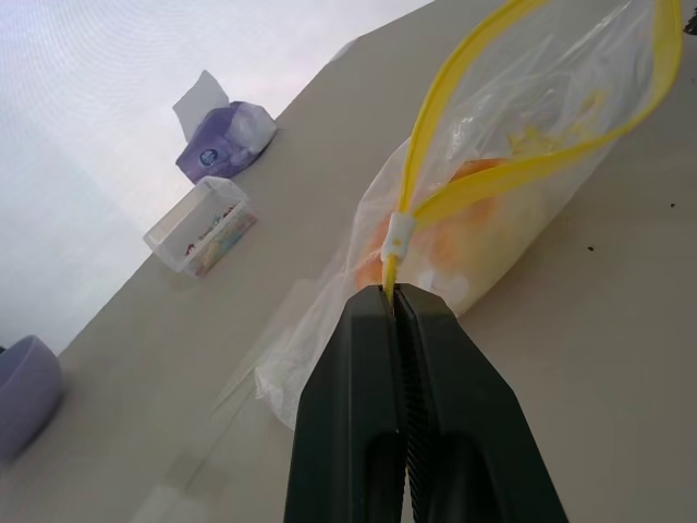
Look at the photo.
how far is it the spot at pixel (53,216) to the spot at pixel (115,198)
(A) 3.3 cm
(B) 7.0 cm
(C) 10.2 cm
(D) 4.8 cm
C

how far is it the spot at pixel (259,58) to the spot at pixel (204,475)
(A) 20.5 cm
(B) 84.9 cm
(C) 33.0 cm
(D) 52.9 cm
B

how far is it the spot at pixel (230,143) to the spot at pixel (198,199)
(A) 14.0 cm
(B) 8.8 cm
A

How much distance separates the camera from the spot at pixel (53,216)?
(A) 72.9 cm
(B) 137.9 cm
A

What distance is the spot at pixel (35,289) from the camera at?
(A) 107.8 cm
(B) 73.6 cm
B

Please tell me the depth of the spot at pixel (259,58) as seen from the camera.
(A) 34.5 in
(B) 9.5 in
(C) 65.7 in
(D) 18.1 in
A

